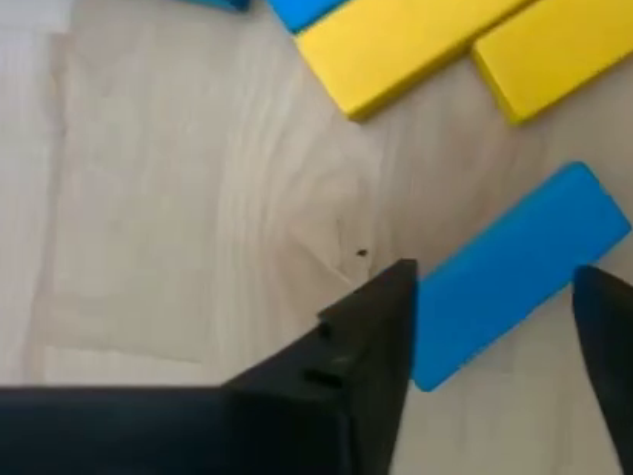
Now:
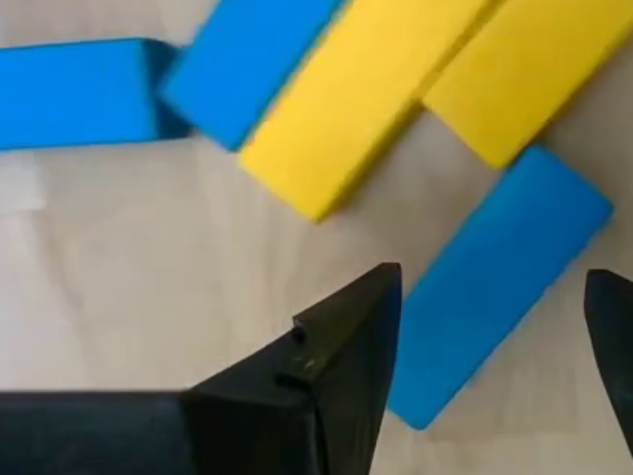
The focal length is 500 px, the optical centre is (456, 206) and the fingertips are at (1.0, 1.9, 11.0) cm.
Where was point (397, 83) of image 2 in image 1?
[456, 23]
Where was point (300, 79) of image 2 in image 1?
out of view
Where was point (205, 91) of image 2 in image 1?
out of view
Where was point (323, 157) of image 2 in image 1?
[372, 64]
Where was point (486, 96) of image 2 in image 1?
[527, 56]
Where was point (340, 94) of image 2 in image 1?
[405, 16]
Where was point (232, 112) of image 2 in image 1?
[304, 0]
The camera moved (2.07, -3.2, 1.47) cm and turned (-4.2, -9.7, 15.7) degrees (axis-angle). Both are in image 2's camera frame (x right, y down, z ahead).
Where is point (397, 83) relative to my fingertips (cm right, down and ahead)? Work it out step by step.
Match in image 1: (456, 23)
Lens distortion: small
Without the rotation = (456, 23) rotated by (4.2, 9.7, -15.7) degrees = (485, -25)
Shift in y = -25 − 83 = -108 px
Pixels from centre = -25 − 206 = -231 px
Depth = (focal length × move down − pixels from centre × move ahead) ÷ shift = (500 × (-3.2) − (-231) × 1.47) ÷ (-108) = (-1600 − (-339.57)) ÷ (-108) = -1260.43 ÷ (-108) = 11.7 cm
Right of the camera = (x − centre x) × depth ÷ focal length = (397 − 456) × 11.7 ÷ 500 = -1.4 cm
Down from the camera = (y − centre y) × depth ÷ focal length = (83 − 206) × 11.7 ÷ 500 = -2.9 cm
Offset = (right, down, depth) − fingertips = (-1.4, -2.9, 11.7) − (1.0, 1.9, 11.0) = (-2.4, -4.8, 0.7) cm
Is that point where the fingertips would close? no
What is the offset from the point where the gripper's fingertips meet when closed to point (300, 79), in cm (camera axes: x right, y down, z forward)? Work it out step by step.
Match in image 1: out of view, so can't triangulate
Depth ≈ 11.6 cm
Right of the camera = (x − centre x) × depth ÷ focal length = (300 − 456) × 11.6 ÷ 500 = -3.6 cm
Down from the camera = (y − centre y) × depth ÷ focal length = (79 − 206) × 11.6 ÷ 500 = -2.9 cm
Offset = (right, down, depth) − fingertips = (-3.6, -2.9, 11.6) − (1.0, 1.9, 11.0) = (-4.6, -4.8, 0.6) cm
Is that point where the fingertips would close? no
